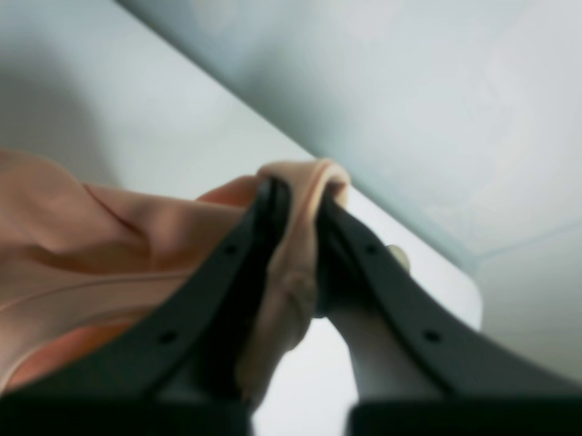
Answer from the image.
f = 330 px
Judging from the image, how far is the surface at (488, 37) from the surface at (224, 152), in inches? Roughly is fine.
15 in
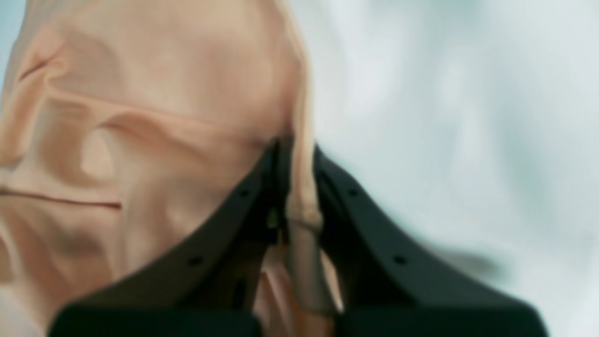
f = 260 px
Judging from the image, how far is the T-shirt at (154, 93) from the surface at (580, 142), in inches? Roughly is fine.
7 in
